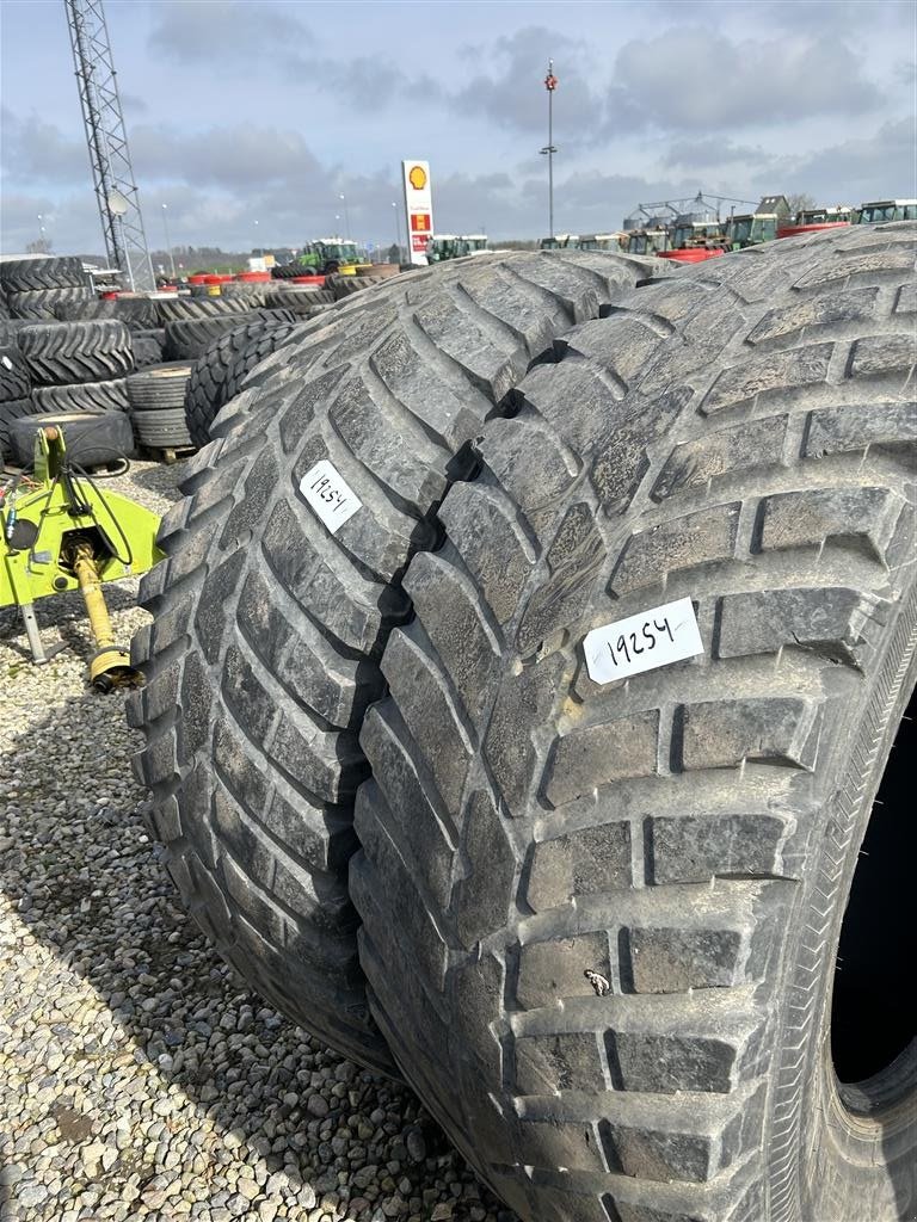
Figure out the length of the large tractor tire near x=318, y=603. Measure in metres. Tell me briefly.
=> About 1.26 meters.
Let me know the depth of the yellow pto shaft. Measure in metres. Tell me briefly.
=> Depth: 4.69 meters.
